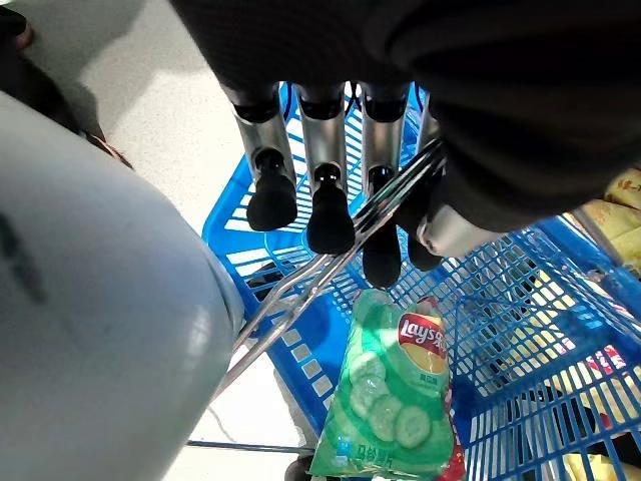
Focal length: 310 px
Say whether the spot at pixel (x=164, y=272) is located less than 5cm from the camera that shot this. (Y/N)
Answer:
N
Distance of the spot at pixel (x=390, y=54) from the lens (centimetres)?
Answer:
5.7
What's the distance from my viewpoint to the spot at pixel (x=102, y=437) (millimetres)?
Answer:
100
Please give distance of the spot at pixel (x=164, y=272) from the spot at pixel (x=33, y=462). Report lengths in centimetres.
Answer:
6.8
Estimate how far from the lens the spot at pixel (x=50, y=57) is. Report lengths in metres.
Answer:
0.840
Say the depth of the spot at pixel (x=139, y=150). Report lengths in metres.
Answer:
0.815
